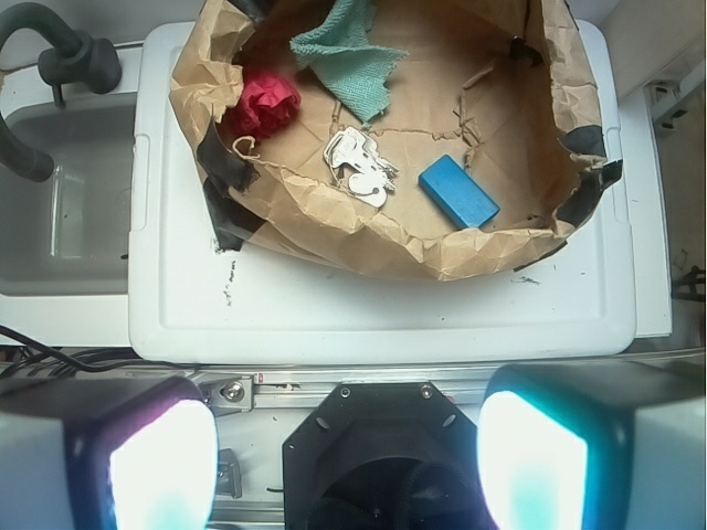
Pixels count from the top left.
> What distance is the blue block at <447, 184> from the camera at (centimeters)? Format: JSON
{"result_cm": 28}
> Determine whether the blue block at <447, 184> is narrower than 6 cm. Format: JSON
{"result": true}
